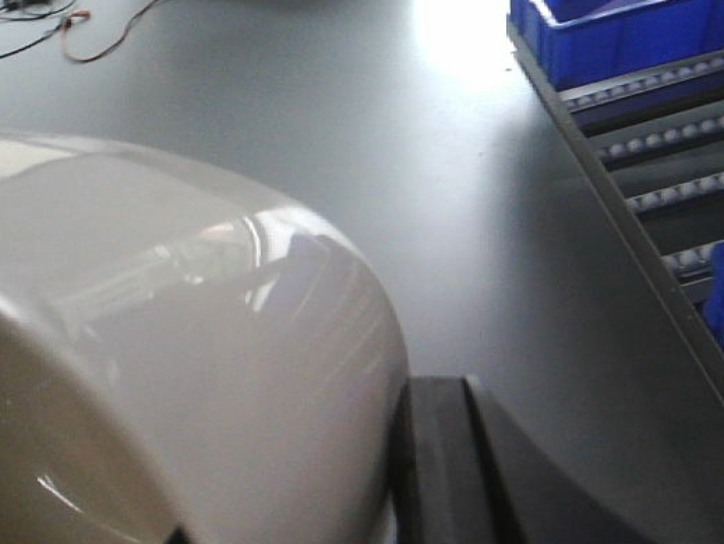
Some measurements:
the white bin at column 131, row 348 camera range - 8 centimeters
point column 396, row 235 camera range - 150 centimeters
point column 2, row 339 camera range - 15 centimeters
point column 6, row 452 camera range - 17 centimeters
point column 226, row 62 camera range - 203 centimeters
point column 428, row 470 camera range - 9 centimeters
